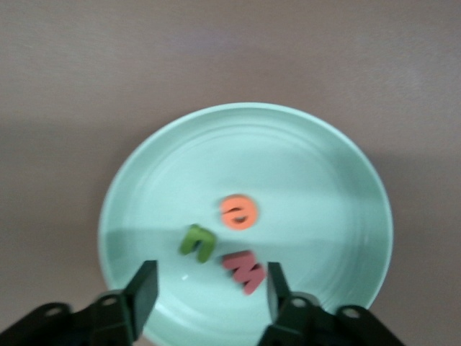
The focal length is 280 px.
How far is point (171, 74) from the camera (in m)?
0.187
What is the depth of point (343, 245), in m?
0.207
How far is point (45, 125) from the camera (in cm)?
19.4
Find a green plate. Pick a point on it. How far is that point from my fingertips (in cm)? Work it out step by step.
Where the fingertips would meet: at (214, 275), depth ≈ 16.4 cm
Green plate: at (324, 223), depth ≈ 20.5 cm
Ahead = object depth - fingertip depth = 20.5 - 16.4 = 4.1 cm
Right of the fingertips ≈ 7.9 cm
Down from the fingertips ≈ -2.3 cm
Total distance = sqrt(ahead^2 + right^2 + down^2) = sqrt(4.1^2 + 7.9^2 + (-2.3)^2) = 9.2 cm
